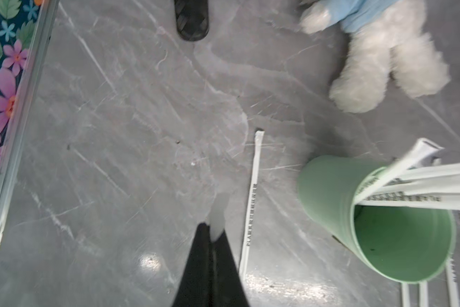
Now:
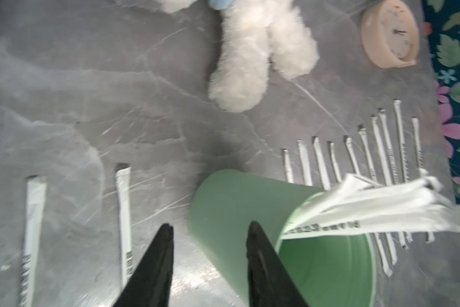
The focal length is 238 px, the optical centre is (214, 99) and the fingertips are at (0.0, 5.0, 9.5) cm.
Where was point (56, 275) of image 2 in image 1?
[214, 179]
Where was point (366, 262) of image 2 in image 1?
[447, 234]
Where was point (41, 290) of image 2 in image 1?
[206, 184]
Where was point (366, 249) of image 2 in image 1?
[448, 224]
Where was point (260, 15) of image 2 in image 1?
[384, 38]
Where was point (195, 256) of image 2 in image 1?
[299, 209]
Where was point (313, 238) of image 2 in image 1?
[398, 208]
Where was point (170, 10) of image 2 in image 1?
[309, 31]
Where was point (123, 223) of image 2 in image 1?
[254, 165]
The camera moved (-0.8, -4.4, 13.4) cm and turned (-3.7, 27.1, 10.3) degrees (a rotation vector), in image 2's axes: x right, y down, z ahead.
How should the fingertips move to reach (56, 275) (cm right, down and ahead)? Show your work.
Match in image 1: (214, 179)
Lens distortion: small
Without the rotation = (214, 179) rotated by (3.7, -27.1, -10.3) degrees = (109, 179)
Shift in y = 179 - 275 = -96 px
Pixels from centre = 179 - 99 = 80 px
Depth = (focal length × move down - pixels from centre × move ahead) / shift = (238 × (-4.4) - 80 × 13.4) / (-96) = (-1047.2 - 1072) / (-96) = -2119.2 / (-96) = 22.1 cm
Right of the camera ≈ -14.6 cm
Down from the camera ≈ 15.4 cm
From the fingertips = (right, down, depth) - fingertips = (-14.6, 15.4, 22.1) - (0.0, 5.0, 9.5) = (-14.6, 10.4, 12.6) cm
Between the fingers? no
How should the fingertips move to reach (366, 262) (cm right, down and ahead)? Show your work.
Match in image 1: (447, 234)
Lens distortion: small
Without the rotation = (447, 234) rotated by (3.7, -27.1, -10.3) degrees = (298, 160)
Shift in y = 160 - 262 = -102 px
Pixels from centre = 160 - 99 = 61 px
Depth = (focal length × move down - pixels from centre × move ahead) / shift = (238 × (-4.4) - 61 × 13.4) / (-102) = (-1047.2 - 817.4) / (-102) = -1864.6 / (-102) = 18.3 cm
Right of the camera ≈ 11.8 cm
Down from the camera ≈ 11.8 cm
From the fingertips = (right, down, depth) - fingertips = (11.8, 11.8, 18.3) - (0.0, 5.0, 9.5) = (11.8, 6.8, 8.8) cm
Between the fingers? no
